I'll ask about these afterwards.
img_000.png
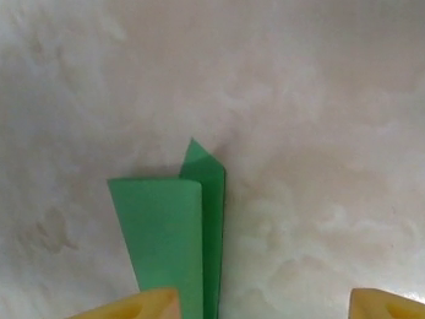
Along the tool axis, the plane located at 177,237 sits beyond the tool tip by 9.1 centimetres.
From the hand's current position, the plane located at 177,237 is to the left.
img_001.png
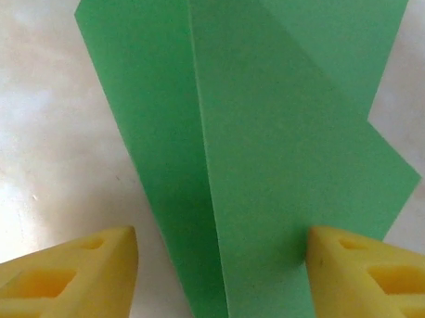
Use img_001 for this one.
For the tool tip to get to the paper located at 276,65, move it 1.7 centimetres to the right, 3.5 centimetres up and 3.9 centimetres forward.
